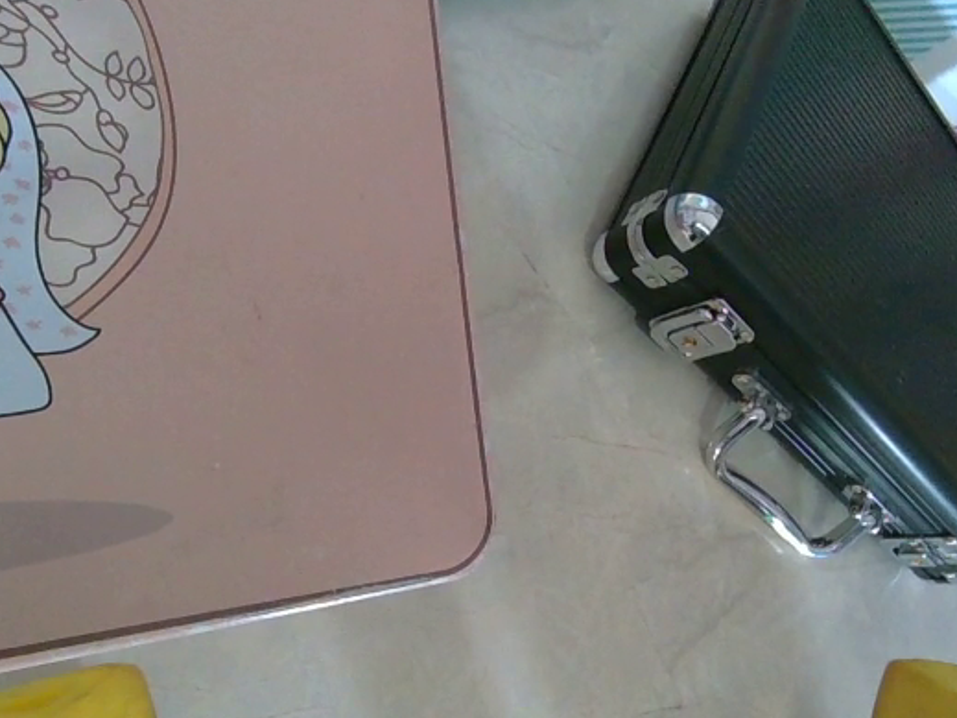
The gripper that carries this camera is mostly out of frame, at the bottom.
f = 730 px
> tool tip to the pink tin at pixel (203, 298), distance please
Give it in centimetres.
I'd put it at 10.0 cm.
